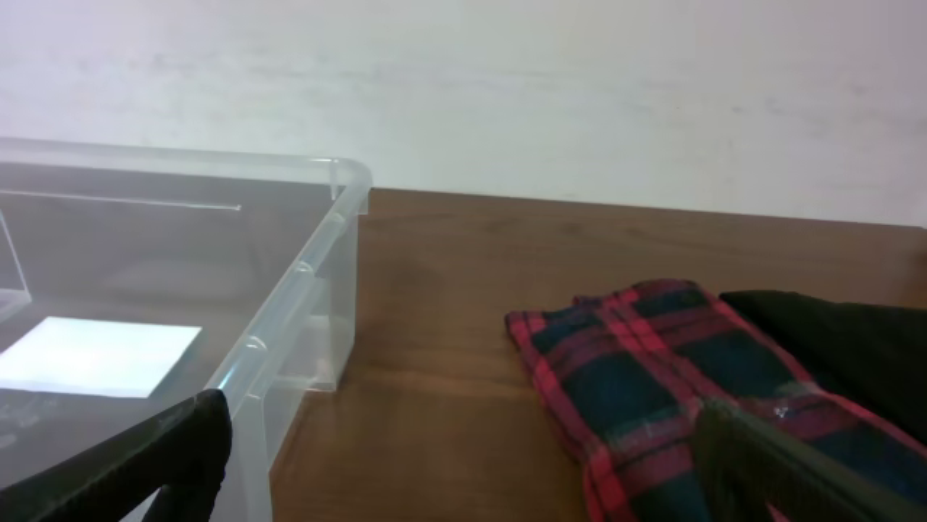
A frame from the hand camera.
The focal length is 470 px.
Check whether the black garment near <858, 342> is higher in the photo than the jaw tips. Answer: Yes.
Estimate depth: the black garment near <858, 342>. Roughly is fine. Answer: The depth is 32 cm.
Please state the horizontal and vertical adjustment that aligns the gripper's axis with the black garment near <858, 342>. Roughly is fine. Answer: It's 27 cm right and 11 cm down in the gripper's frame.
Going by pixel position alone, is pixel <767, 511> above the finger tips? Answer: No.
